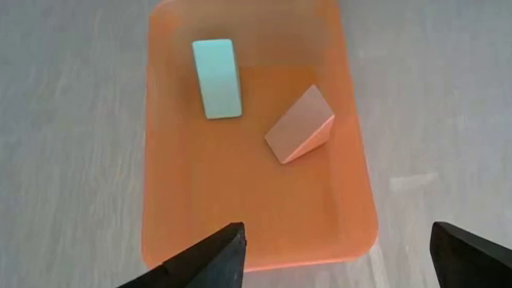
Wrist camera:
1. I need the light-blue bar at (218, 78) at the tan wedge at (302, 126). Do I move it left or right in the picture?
right
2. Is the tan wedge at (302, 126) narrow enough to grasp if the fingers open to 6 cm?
yes
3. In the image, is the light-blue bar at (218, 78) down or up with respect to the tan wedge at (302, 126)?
up
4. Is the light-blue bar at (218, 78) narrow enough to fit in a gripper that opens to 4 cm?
yes
